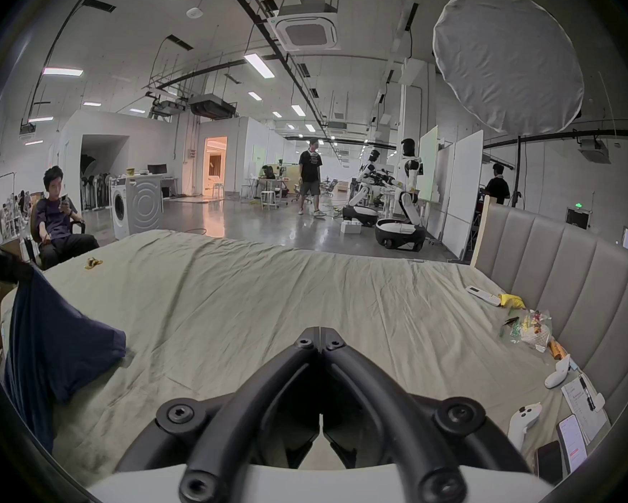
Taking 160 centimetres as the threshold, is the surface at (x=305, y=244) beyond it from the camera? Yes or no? Yes
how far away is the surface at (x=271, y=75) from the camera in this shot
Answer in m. 3.632 metres from the camera.
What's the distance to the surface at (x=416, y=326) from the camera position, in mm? Roughly 464 millimetres.
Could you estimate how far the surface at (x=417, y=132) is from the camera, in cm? Maybe 473.2 centimetres.
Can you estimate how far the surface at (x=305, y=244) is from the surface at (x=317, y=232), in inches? About 28.7 inches apart.
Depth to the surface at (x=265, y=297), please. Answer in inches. It's roughly 22.0 inches from the lens.
